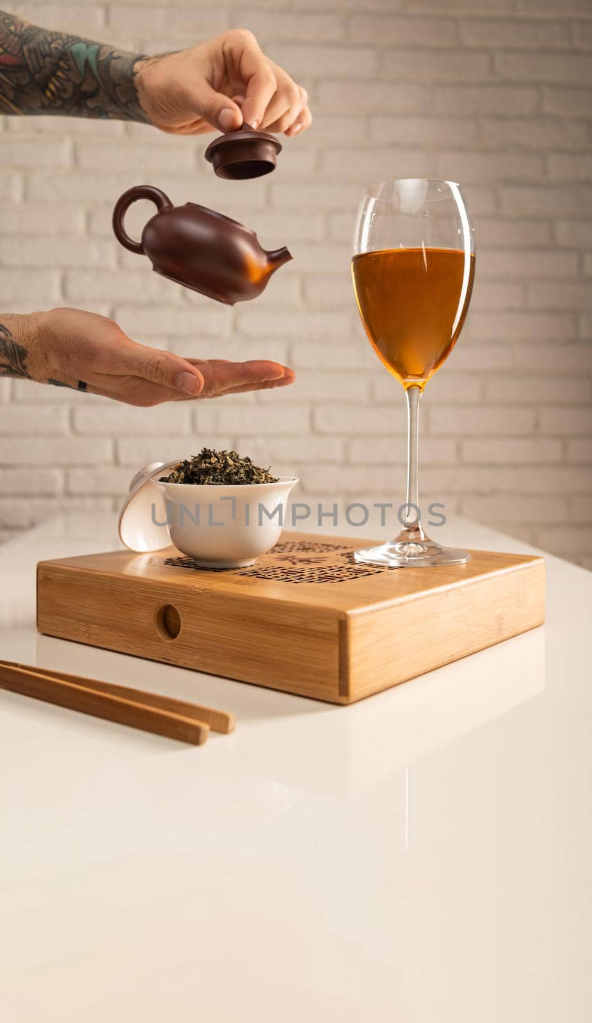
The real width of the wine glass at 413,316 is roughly 59 millimeters.
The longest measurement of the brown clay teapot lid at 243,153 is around 44 millimeters.
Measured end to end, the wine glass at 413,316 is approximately 219 millimeters.
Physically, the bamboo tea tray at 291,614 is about 256 millimeters in length.
